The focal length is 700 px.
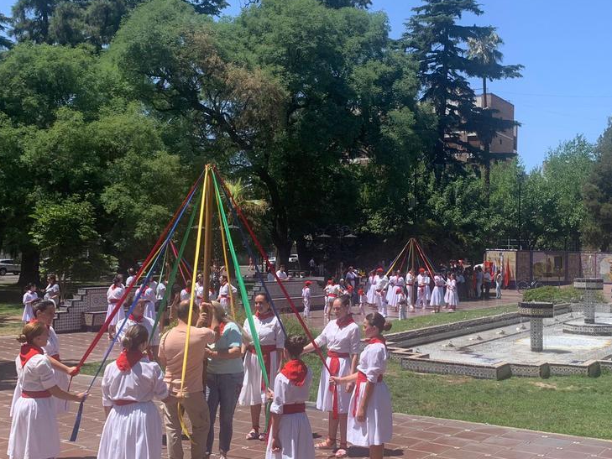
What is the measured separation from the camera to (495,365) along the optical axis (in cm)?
1210

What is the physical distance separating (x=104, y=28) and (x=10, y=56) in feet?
30.5

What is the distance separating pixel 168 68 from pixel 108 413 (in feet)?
93.1

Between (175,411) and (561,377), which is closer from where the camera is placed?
(175,411)

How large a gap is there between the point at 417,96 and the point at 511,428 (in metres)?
30.5

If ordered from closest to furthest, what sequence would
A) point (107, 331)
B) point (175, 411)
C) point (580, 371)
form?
1. point (175, 411)
2. point (580, 371)
3. point (107, 331)

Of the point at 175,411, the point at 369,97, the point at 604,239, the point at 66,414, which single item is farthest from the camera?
the point at 604,239

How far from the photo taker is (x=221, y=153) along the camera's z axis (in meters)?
34.9

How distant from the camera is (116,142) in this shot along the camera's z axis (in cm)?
2914

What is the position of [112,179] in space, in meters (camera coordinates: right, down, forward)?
(-7.79, -2.01, 29.35)

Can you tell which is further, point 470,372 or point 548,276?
point 548,276

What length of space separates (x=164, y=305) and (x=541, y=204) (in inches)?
1692

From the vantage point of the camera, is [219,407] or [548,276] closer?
[219,407]

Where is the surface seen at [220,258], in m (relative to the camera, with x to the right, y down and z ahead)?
(-3.55, 1.20, 29.86)

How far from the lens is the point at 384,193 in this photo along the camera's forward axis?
122 ft

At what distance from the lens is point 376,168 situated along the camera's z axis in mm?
36918

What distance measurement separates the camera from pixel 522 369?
12308 mm

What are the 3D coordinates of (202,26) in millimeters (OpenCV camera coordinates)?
(-4584, -9129, 32050)

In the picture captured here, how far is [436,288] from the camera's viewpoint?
26.3m

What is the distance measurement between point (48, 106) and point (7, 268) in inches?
1196

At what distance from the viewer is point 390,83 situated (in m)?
36.6

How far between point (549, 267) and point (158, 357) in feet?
116

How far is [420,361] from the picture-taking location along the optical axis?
1316cm
